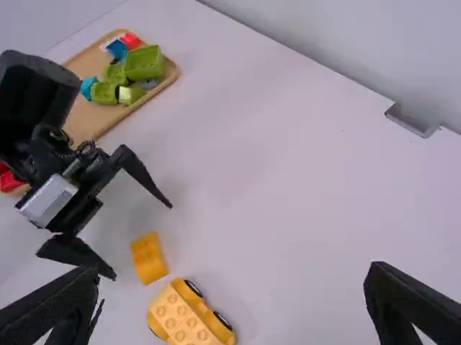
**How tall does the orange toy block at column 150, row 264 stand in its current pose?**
Its top is 22 mm up.

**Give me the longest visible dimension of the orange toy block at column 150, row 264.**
About 57 mm.

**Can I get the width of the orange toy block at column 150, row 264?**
35 mm, roughly.

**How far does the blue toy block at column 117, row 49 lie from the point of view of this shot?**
Approximately 589 mm.

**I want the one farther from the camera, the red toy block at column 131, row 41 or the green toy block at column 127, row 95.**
The red toy block, I'd say.

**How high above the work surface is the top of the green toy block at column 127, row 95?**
Its top is 34 mm up.

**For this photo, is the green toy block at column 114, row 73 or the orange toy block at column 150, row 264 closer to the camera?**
The orange toy block is closer to the camera.

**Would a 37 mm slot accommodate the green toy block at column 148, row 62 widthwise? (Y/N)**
N

